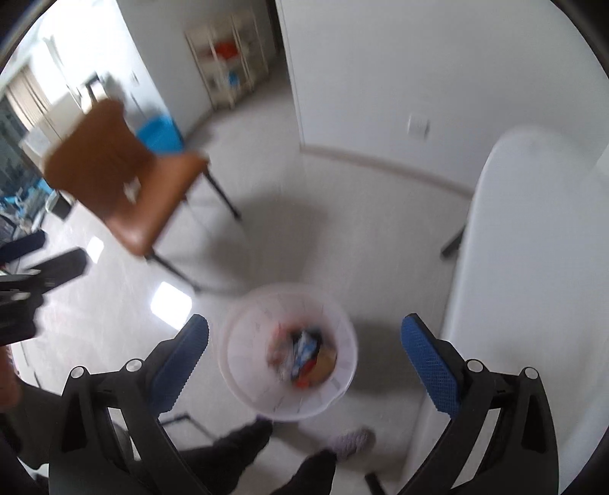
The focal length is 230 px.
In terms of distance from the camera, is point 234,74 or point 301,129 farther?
point 234,74

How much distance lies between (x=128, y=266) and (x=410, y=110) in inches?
69.96

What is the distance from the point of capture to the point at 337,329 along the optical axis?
1.595 feet

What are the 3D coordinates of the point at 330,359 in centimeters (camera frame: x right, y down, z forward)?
(6.6, 27.0, 53.7)

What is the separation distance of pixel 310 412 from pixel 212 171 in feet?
4.812

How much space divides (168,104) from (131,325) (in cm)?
158.2

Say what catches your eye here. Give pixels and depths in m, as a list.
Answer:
- tissue [131, 189]: 0.736 m

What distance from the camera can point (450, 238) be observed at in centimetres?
101.4

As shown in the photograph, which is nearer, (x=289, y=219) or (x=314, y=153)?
(x=289, y=219)

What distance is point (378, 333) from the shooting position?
0.875 metres

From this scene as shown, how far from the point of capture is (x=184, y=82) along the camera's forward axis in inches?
52.83

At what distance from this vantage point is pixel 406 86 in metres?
0.757

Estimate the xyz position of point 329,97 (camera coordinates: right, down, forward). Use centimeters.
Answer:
(12.1, -74.7, 97.1)

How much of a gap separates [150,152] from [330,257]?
38.65 inches

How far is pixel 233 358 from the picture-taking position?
0.431 meters

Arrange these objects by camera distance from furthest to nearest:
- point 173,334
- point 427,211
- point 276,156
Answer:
1. point 276,156
2. point 427,211
3. point 173,334

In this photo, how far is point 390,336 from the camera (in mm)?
862

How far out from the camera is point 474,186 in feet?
3.417
